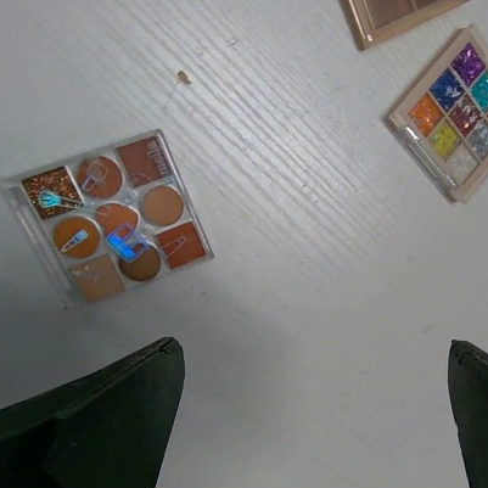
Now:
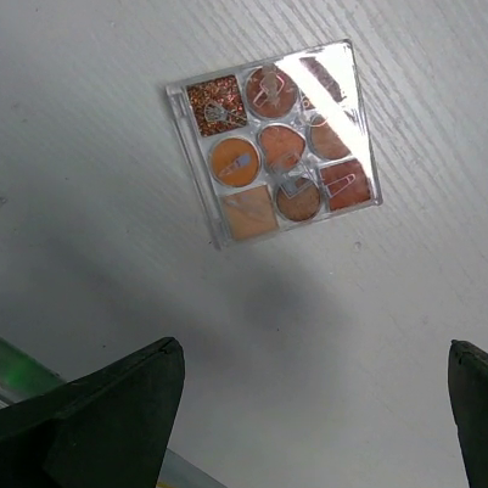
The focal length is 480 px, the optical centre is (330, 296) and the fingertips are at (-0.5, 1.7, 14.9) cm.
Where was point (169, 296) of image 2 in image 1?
[33, 359]
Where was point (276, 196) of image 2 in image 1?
[119, 262]
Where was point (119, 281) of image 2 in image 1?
out of view
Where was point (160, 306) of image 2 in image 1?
[25, 369]
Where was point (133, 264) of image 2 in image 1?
out of view
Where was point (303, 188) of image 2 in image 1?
[141, 252]
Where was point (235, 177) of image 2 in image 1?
[77, 250]
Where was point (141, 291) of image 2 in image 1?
[5, 358]
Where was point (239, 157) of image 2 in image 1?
[76, 234]
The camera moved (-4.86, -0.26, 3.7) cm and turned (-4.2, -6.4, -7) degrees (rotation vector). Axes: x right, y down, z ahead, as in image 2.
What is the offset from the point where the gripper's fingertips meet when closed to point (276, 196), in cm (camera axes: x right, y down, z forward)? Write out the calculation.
Same point in image 1: (119, 262)
Lens distortion: small
Without the rotation = (119, 262) rotated by (4.2, 6.4, 7) degrees = (186, 207)
Shift in x = 186 − 276 = -90 px
Pixels from centre = 186 − 330 = -144 px
Depth = (focal length × move right − pixels from centre × move ahead) / shift = (480 × (-4.86) − (-144) × 3.7) / (-90) = (-2332.8 − (-532.8)) / (-90) = -1800 / (-90) = 20.0 cm
Right of the camera = (x − centre x) × depth / focal length = (276 − 330) × 20.0 / 480 = -2.2 cm
Down from the camera = (y − centre y) × depth / focal length = (196 − 296) × 20.0 / 480 = -4.2 cm
Offset = (right, down, depth) − fingertips = (-2.2, -4.2, 20.0) − (-0.5, 1.7, 14.9) = (-1.7, -5.9, 5.1) cm
Would the fingertips close on that exact spot? no
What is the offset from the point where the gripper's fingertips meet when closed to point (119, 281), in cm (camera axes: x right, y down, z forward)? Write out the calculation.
Same point in image 1: out of view, so can't triangulate
Estimated depth ≈ 19.6 cm
Right of the camera = (x − centre x) × depth / focal length = (119 − 330) × 19.6 / 480 = -8.6 cm
Down from the camera = (y − centre y) × depth / focal length = (281 − 296) × 19.6 / 480 = -0.6 cm
Offset = (right, down, depth) − fingertips = (-8.6, -0.6, 19.6) − (-0.5, 1.7, 14.9) = (-8.1, -2.3, 4.7) cm
Would the fingertips close on that exact spot? no
